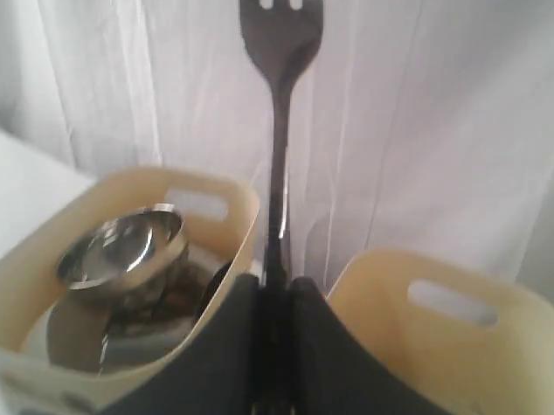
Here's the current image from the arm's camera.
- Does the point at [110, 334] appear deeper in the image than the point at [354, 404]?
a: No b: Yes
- b: Yes
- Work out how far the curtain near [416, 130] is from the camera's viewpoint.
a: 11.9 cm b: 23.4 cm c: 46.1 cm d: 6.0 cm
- c: 46.1 cm
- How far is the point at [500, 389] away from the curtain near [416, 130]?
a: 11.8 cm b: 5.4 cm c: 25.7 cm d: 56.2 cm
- c: 25.7 cm
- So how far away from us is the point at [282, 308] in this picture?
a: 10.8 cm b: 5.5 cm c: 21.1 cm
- a: 10.8 cm
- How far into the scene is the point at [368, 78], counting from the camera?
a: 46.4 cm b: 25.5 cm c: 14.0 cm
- a: 46.4 cm
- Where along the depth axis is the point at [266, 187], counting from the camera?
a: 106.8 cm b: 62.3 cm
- b: 62.3 cm
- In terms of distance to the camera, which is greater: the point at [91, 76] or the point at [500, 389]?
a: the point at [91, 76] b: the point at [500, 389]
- a: the point at [91, 76]
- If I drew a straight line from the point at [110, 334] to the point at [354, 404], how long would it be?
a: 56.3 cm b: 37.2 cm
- b: 37.2 cm
